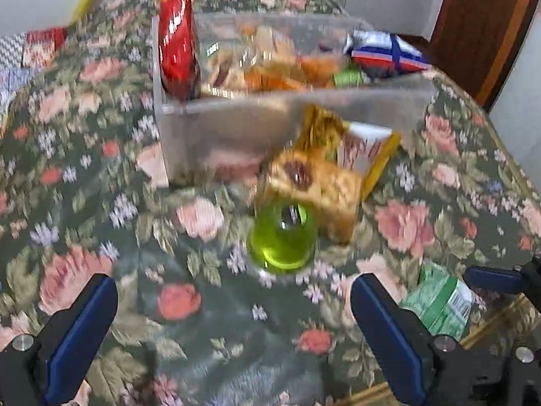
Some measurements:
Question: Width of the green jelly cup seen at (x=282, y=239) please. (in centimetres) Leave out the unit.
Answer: 4.5

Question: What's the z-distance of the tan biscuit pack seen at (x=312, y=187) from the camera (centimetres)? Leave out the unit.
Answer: 22.5

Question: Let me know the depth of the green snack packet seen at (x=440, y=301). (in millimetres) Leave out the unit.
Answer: 168

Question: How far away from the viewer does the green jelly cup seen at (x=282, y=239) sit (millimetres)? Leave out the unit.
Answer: 201

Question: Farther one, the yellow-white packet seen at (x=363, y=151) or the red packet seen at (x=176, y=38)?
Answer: yellow-white packet

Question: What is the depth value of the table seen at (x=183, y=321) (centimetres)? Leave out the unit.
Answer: 18.0

